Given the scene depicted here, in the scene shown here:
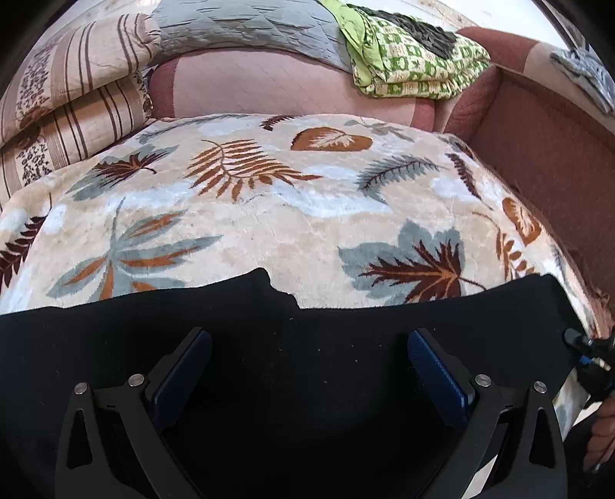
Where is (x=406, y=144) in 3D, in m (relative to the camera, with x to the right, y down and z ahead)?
(0.188, -0.218, 0.400)

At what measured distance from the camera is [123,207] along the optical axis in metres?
0.178

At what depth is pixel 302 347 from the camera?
4.82 inches

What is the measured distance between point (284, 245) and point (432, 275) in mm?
123

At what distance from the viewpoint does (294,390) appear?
0.346ft

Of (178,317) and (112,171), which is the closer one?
(178,317)

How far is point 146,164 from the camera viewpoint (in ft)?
0.772

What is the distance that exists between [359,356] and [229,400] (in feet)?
0.238

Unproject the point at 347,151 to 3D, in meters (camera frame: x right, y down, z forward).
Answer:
(0.055, -0.152, 0.318)

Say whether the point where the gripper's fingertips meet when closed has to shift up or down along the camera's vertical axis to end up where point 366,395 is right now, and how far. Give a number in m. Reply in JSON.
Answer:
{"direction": "down", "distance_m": 0.037}

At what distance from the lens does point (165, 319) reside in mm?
116

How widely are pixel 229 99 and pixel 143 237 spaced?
1.631ft

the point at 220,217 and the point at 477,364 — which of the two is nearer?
the point at 477,364

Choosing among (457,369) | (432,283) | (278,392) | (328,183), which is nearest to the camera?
(457,369)

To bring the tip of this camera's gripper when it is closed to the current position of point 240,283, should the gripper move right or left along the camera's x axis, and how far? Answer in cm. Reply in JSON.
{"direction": "left", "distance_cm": 4.3}

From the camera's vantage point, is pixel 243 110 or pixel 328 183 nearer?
pixel 328 183

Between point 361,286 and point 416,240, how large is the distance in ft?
0.270

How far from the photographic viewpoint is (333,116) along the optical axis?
464 millimetres

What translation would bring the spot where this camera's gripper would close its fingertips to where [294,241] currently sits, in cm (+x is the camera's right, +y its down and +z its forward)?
(-1.1, -4.7, 5.0)

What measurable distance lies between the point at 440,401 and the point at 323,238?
142 millimetres

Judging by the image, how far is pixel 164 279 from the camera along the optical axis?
0.140 meters

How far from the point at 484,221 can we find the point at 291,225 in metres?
0.250

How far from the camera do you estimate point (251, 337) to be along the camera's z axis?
0.122m

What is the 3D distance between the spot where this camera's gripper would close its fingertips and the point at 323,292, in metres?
0.030

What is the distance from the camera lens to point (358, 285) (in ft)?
0.539

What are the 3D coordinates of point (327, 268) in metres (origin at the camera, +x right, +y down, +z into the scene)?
(0.013, 0.008, 0.170)

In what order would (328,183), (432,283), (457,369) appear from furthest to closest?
1. (328,183)
2. (432,283)
3. (457,369)
